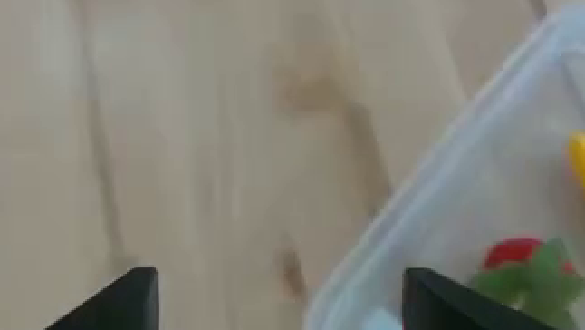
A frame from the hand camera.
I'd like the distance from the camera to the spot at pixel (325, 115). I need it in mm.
265mm

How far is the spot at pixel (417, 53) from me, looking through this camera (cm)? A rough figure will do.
28cm

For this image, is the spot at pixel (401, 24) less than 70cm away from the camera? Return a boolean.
true

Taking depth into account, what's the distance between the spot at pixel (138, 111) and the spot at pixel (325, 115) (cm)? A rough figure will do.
8cm

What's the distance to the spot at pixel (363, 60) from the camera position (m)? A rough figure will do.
0.28m

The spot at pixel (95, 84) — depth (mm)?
267mm

